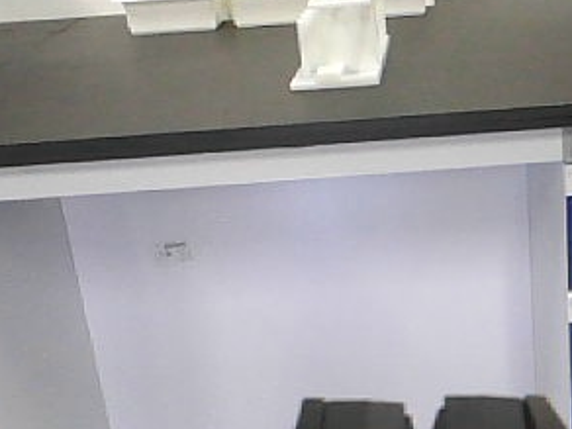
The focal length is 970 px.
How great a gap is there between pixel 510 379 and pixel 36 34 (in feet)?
3.012

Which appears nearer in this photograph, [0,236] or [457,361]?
[0,236]

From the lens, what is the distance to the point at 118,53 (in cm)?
138.7

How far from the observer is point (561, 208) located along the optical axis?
99.7 cm

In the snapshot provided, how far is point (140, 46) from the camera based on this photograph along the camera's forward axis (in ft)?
4.696

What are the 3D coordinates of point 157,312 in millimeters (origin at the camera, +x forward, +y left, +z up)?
(1473, 186, -144)

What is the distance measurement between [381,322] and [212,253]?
264 millimetres

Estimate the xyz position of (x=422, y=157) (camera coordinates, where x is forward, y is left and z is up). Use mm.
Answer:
(967, -136, 57)

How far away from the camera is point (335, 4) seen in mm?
1050

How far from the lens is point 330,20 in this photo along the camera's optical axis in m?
1.069

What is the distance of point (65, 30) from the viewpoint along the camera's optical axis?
1625 mm

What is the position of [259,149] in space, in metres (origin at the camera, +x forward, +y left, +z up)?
(0.982, 0.026, 0.065)

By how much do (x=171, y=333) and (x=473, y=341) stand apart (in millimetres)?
447

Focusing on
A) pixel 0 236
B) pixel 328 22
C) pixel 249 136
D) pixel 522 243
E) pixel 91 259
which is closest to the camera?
pixel 249 136

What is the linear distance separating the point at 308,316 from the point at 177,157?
0.506 meters

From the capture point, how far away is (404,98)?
1.004m

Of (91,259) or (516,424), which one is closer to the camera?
(516,424)

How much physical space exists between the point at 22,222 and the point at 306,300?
40.0 centimetres

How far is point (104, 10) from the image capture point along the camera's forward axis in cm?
172.9

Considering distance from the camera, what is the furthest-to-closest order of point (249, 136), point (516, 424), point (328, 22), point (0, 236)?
point (0, 236) → point (328, 22) → point (249, 136) → point (516, 424)

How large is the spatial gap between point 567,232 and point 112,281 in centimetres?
72.7

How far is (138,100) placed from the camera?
1.120 meters

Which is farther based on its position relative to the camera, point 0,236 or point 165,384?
point 165,384
